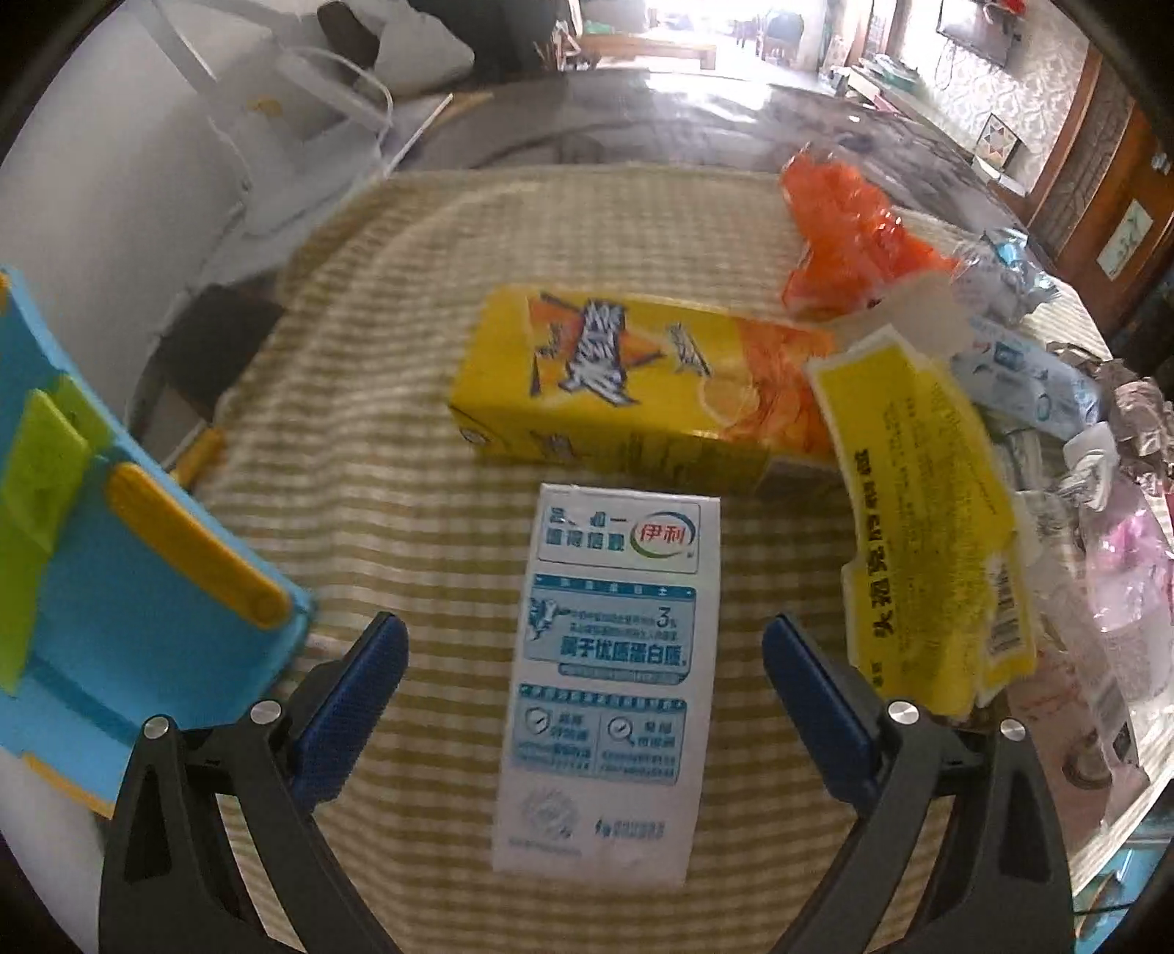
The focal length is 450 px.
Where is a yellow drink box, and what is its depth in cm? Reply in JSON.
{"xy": [632, 381], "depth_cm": 14.0}
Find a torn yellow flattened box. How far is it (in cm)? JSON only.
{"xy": [925, 505], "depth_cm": 9.5}
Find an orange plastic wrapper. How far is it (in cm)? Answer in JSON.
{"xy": [844, 227], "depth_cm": 17.8}
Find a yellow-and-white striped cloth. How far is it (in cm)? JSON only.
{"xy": [410, 411], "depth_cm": 18.2}
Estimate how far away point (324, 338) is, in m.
0.20
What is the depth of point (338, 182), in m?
0.27
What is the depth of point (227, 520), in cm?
16.8
